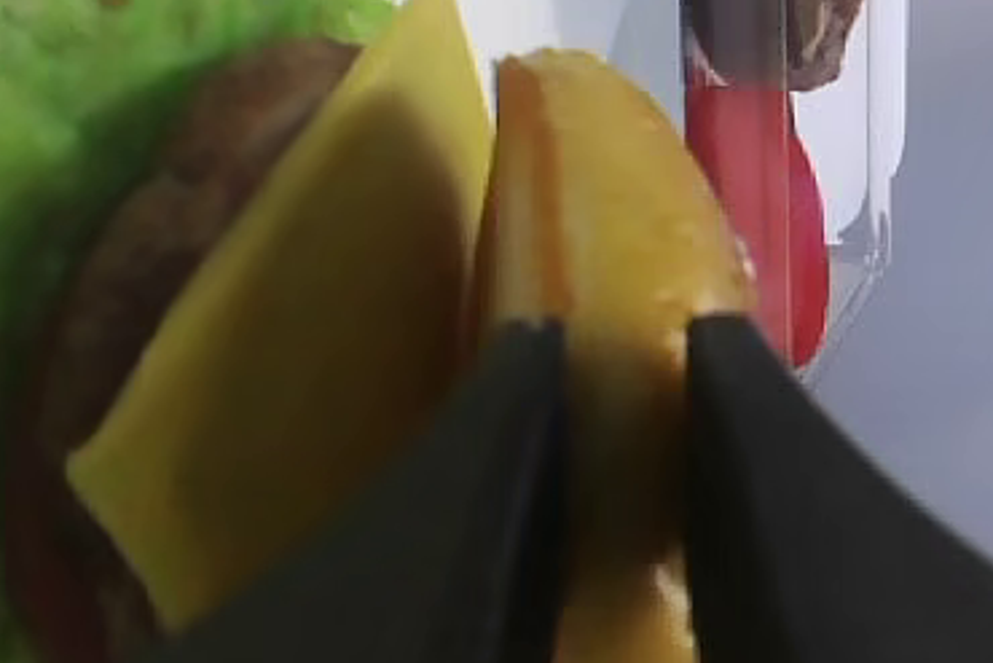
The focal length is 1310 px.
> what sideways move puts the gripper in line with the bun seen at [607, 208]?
0.001 m to the left
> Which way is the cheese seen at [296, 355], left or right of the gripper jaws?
left
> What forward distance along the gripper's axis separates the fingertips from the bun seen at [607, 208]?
0.013 m
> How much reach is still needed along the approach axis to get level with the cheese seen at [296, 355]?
0.017 m
